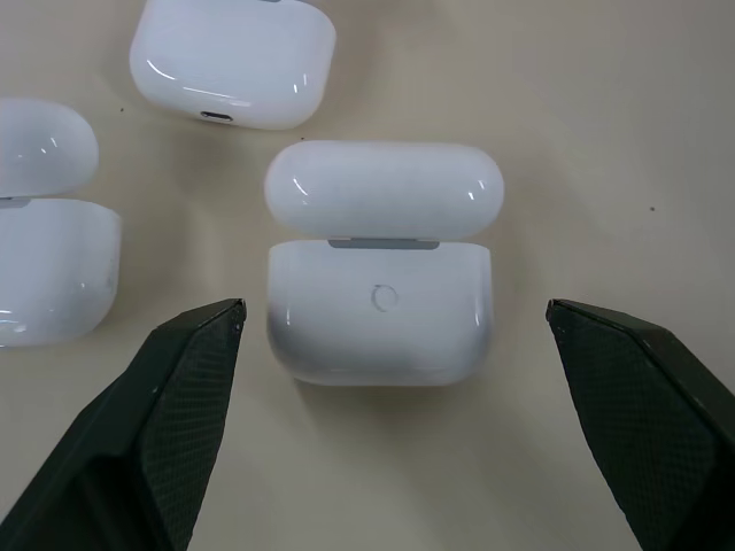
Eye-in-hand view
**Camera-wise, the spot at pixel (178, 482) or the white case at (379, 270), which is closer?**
spot at pixel (178, 482)

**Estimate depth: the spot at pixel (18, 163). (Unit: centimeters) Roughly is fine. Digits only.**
10

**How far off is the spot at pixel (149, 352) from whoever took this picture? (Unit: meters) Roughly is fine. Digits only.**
0.07

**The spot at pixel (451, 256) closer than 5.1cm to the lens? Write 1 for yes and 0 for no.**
0

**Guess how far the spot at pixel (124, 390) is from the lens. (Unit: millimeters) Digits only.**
61

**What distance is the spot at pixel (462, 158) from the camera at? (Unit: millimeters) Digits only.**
92

